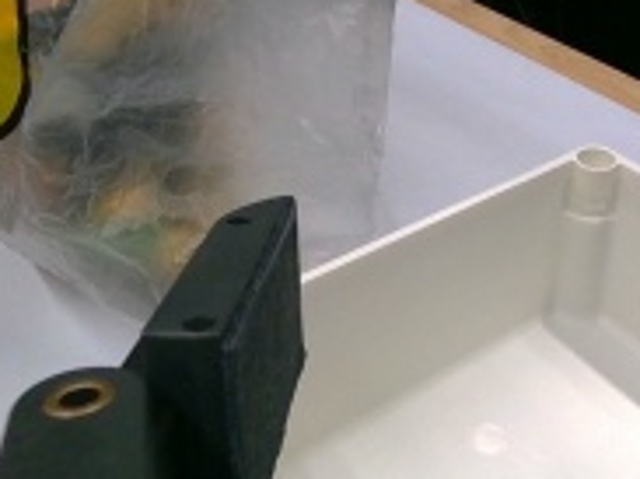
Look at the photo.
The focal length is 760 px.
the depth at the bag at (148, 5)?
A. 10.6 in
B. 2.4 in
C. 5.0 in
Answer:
A
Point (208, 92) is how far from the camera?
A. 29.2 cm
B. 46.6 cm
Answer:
A
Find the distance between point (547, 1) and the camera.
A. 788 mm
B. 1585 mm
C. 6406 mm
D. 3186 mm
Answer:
B
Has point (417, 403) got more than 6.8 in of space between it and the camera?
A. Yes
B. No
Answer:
A
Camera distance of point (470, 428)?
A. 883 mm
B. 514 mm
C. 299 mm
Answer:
C
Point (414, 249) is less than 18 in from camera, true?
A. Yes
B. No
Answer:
A
